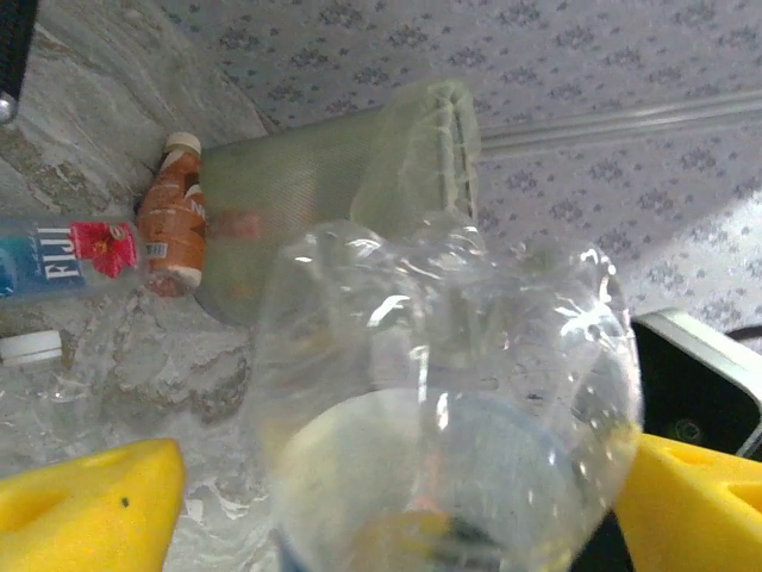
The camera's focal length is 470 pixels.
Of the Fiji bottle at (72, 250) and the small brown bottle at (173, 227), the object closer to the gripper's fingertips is the Fiji bottle.
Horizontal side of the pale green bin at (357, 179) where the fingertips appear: right
